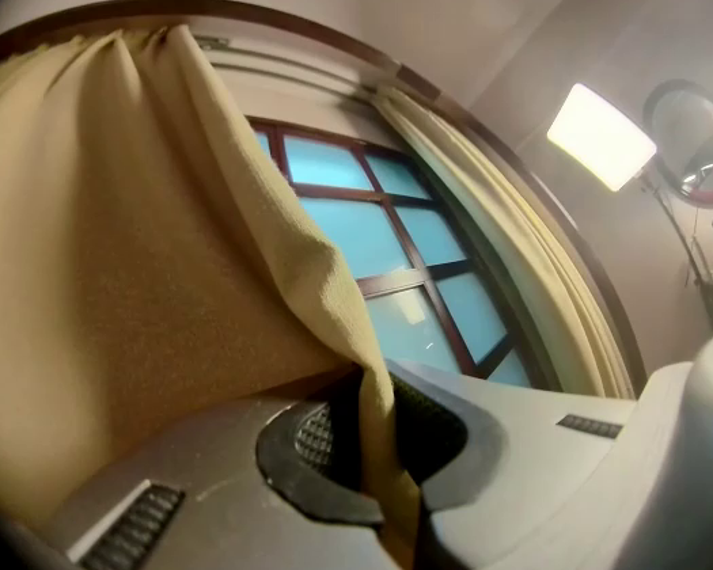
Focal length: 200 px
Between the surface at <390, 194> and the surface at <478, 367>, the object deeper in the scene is the surface at <390, 194>.
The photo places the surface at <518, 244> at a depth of 0.394m.
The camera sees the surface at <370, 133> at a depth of 0.727m.
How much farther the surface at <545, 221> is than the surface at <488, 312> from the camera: 0.138m.
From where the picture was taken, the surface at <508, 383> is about 0.421m away.
